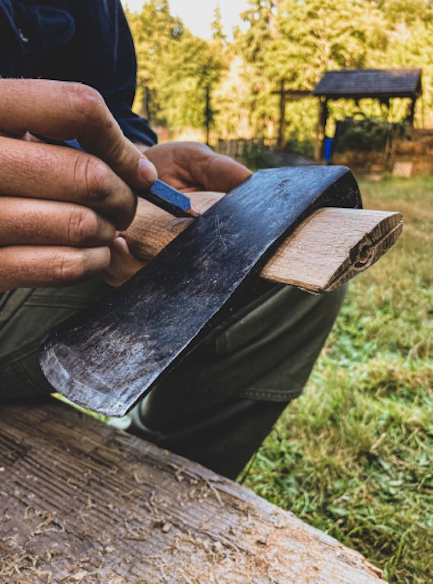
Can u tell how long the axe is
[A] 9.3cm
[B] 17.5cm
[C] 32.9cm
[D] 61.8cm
B
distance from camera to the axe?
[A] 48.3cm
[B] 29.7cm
B
